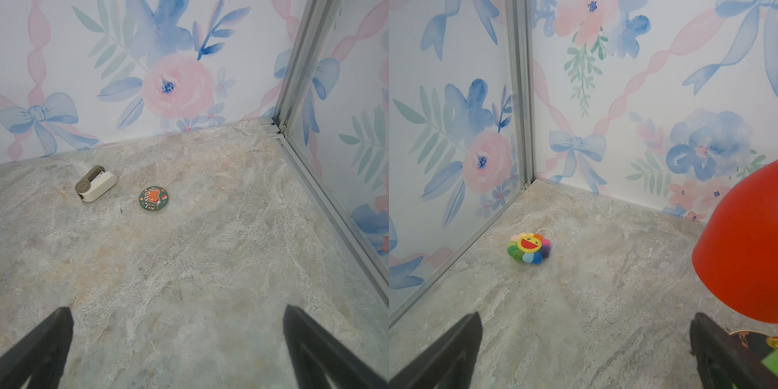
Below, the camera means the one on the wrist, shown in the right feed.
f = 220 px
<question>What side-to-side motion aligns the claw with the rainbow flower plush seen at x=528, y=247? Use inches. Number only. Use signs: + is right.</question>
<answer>-3.5</answer>
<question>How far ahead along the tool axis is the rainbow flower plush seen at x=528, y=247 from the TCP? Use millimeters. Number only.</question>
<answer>225</answer>
